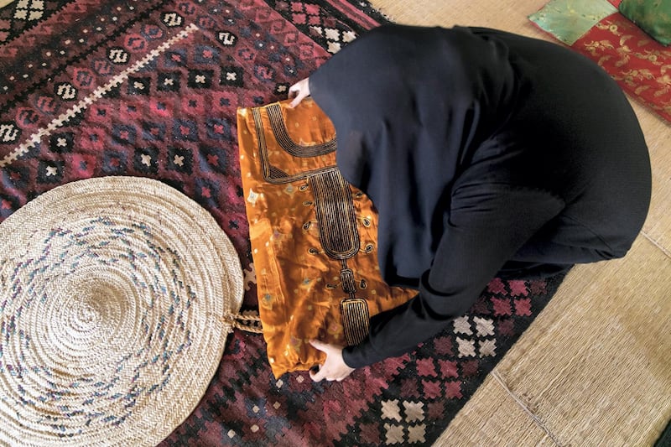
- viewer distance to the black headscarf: 4.2 feet.
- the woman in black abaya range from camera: 4.3 feet.
